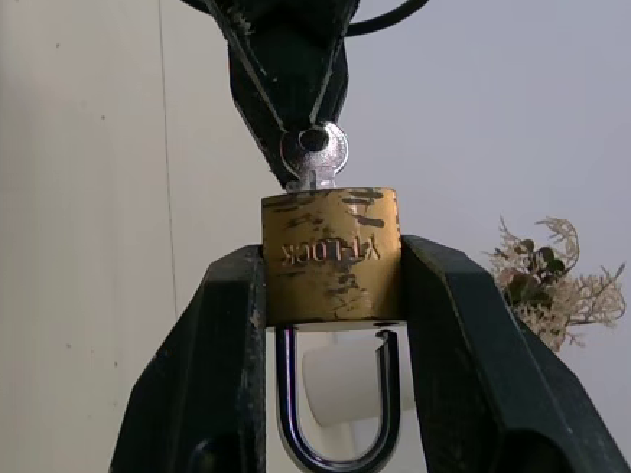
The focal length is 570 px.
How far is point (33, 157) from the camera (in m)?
0.239
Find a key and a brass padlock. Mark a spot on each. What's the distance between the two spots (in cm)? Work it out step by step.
Key: at (316, 155), depth ≈ 10.7 cm
Brass padlock: at (331, 253), depth ≈ 9.3 cm
Offset in the image plane ≈ 1.7 cm
Depth offset = 10.7 − 9.3 = 1.4 cm
Total distance = √(offset in the image plane² + depth offset²) = √(1.7² + 1.4²) = 2.2 cm
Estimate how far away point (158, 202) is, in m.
0.333
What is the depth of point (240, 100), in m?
0.108
